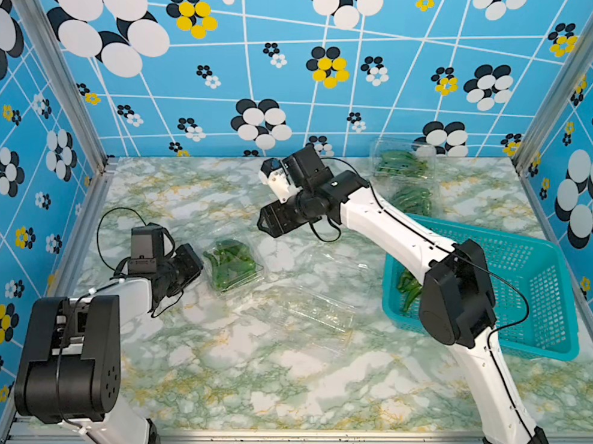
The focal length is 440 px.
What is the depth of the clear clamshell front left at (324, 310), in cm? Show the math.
True size ~ 15.8 cm
Endpoints: (290, 294), (357, 326)
Size in pixels = sqrt((357 - 290)**2 + (326 - 294)**2) = 74 px
Distance = focal length * true size / size in pixels = 440 * 15.8 / 74 = 93.9 cm
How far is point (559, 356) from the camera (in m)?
0.783
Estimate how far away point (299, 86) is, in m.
1.097
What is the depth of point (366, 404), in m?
0.829
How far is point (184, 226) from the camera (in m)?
1.093
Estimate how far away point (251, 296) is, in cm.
96.8
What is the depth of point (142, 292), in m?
0.674
